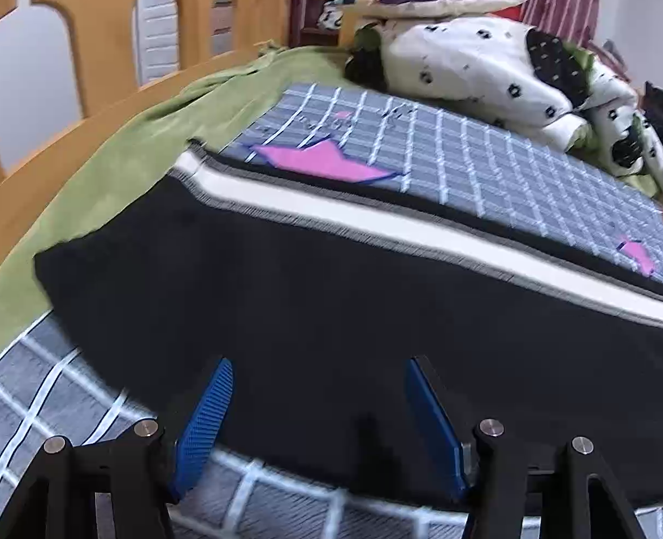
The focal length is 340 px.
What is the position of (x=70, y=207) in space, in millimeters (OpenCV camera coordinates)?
(-245, -61, 242)

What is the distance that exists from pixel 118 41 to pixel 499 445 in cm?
51.6

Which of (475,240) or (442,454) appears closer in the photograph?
(442,454)

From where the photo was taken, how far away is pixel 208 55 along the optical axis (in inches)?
21.06

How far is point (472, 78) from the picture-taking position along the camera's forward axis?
490mm

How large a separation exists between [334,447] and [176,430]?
95 millimetres

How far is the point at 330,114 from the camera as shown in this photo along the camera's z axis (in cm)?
46.6

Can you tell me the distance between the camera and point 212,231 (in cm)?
23.4

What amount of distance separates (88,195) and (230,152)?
0.539ft

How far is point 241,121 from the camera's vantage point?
422mm

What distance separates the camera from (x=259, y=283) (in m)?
0.212

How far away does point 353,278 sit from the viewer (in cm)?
22.0

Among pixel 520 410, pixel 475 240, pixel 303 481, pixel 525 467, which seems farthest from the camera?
pixel 475 240

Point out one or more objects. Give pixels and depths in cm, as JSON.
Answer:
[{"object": "grey checked cloth", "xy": [514, 170], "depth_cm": 42.6}]

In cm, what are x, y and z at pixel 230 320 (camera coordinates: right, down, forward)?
(-5.8, 2.9, 18.7)

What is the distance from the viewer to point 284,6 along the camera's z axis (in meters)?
0.758

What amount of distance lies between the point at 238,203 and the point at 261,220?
0.088 ft

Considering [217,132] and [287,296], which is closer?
[287,296]
